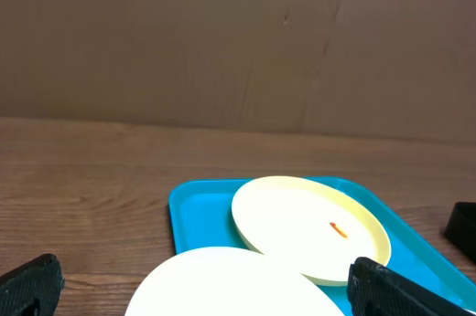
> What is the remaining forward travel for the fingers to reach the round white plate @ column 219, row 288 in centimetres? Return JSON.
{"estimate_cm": 12}
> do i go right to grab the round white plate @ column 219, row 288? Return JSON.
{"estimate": true}
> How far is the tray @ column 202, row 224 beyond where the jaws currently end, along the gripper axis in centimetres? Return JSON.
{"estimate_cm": 22}
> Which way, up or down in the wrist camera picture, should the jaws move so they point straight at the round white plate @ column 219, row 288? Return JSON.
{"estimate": "down"}
